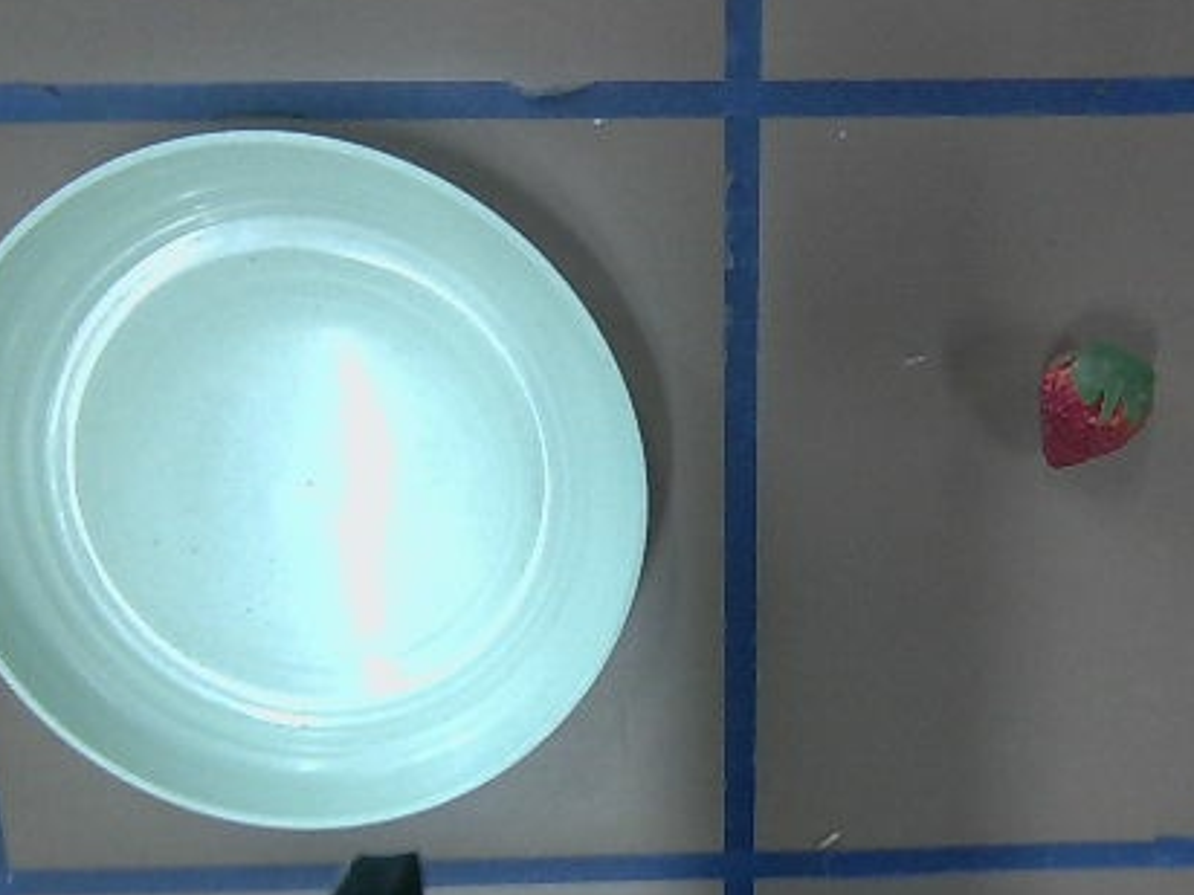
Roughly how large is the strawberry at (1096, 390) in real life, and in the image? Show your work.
True size ≈ 3.1 cm
Endpoints: (1096, 346), (1096, 456)
Size in the image = 456 - 346 = 110 px
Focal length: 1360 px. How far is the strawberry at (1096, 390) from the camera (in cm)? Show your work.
Depth = focal length * true size / size in the image = 1360 * 3.1 / 110 = 38.3 cm
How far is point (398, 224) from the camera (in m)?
0.366
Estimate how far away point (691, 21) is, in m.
0.367
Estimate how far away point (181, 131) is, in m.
0.370
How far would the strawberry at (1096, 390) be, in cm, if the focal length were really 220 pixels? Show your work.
Depth = focal length * true size / size in the image = 220 * 3.1 / 110 = 6.2 cm
